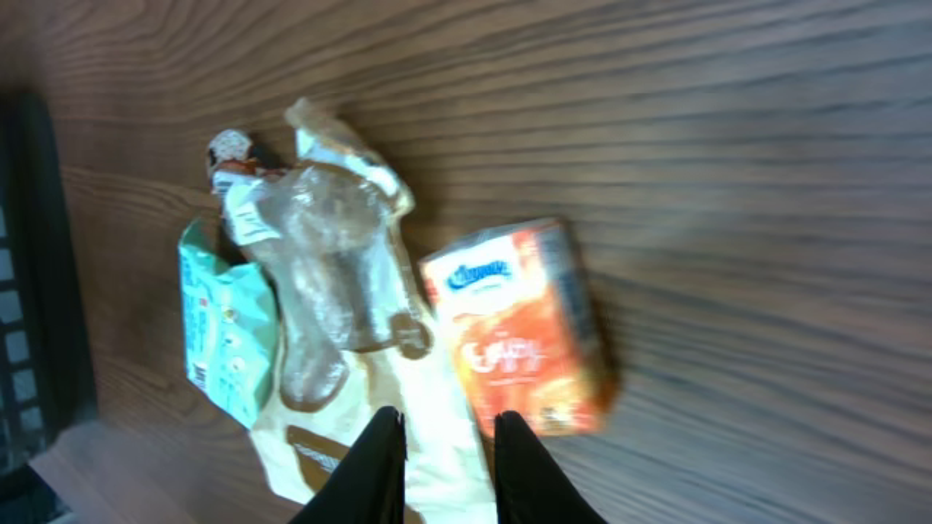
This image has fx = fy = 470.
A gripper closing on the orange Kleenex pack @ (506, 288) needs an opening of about 5.5 centimetres.
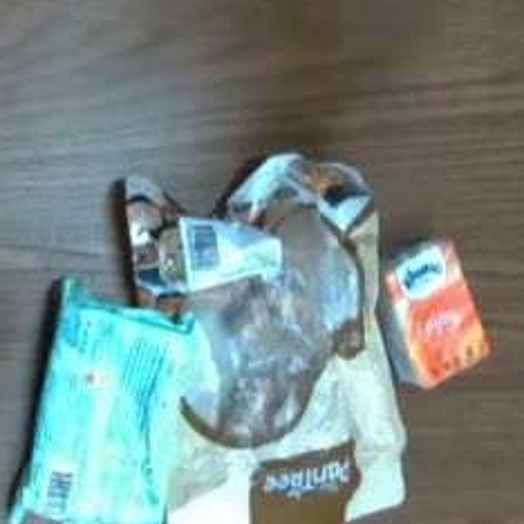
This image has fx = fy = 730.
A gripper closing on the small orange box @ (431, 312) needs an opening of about 5.5 centimetres.
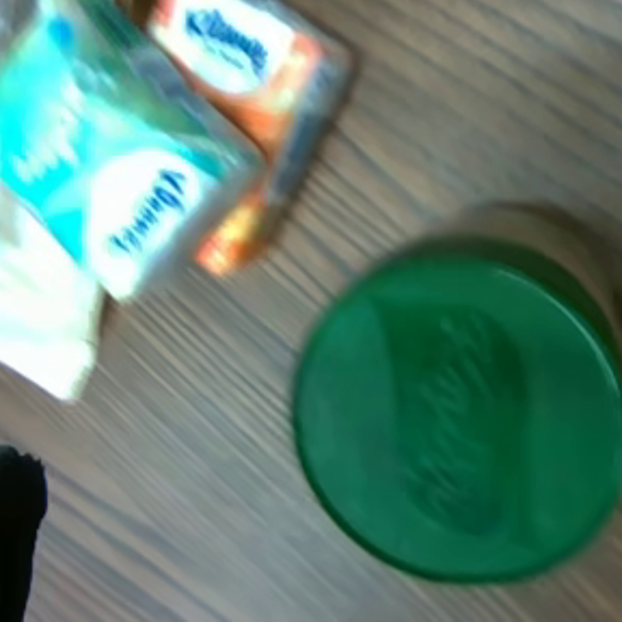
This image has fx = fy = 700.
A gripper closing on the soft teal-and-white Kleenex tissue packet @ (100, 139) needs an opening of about 6.6 centimetres.
